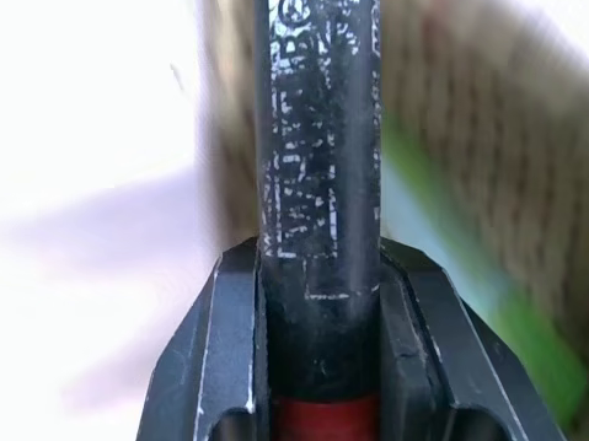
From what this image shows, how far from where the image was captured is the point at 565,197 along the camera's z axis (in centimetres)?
12.1

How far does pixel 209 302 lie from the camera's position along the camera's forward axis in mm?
71

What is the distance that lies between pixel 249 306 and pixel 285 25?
3.9 centimetres

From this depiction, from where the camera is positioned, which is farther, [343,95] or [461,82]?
[461,82]

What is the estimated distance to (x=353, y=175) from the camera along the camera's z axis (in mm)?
67

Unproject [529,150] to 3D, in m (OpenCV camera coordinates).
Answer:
(0.059, -0.018, 0.125)

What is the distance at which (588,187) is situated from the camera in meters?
0.116

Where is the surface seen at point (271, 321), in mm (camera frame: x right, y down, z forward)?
(-4, 15, 72)

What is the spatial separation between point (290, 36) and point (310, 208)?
0.077 ft

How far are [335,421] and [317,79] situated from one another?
0.048m

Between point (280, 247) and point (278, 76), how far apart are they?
0.078 feet

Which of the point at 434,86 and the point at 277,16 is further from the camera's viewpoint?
the point at 434,86

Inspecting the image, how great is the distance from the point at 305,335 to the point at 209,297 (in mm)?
15

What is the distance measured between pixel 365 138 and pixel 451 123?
0.254 feet

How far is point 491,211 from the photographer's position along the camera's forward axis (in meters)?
0.133

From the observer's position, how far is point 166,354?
2.45 inches

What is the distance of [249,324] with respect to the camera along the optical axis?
0.067 m

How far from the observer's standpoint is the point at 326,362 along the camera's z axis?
0.070 m

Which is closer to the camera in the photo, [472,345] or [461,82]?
[472,345]

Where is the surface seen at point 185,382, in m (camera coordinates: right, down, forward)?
(-0.013, 0.020, 0.059)

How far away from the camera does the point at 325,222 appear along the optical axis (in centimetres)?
6.7
